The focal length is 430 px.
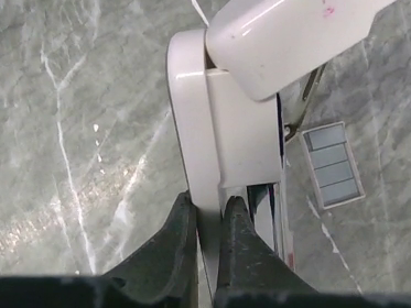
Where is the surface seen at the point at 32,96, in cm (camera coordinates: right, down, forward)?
(-11.4, -3.8, 29.4)

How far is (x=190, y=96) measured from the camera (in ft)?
0.379

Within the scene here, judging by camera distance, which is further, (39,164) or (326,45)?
(39,164)

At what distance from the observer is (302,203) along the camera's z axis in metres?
0.291

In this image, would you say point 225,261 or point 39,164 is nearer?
point 225,261

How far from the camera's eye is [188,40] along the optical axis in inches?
4.61

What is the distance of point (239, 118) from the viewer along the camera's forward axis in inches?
4.68

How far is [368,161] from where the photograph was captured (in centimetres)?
29.4

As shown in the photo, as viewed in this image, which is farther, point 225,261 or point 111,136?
point 111,136

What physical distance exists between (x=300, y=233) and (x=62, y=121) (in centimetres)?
17.6

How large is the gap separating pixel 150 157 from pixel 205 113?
178mm

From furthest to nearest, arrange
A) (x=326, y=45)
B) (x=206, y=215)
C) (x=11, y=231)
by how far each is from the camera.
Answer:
(x=11, y=231) > (x=206, y=215) > (x=326, y=45)

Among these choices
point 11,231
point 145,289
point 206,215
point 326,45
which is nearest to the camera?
point 145,289

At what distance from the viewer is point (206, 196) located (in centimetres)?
12.9

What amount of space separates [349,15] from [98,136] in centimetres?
21.8

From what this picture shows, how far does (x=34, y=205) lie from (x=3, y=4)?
5.38 inches

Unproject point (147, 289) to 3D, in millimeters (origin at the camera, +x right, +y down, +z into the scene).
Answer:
(-10, 23, 73)

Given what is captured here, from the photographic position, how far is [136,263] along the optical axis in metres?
0.088

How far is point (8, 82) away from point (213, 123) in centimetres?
22.3

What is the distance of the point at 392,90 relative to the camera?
298mm

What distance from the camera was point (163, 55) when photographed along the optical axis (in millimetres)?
297

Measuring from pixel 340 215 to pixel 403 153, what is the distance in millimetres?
63

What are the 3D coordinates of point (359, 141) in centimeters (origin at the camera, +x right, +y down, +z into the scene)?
(10.8, -0.9, 29.5)
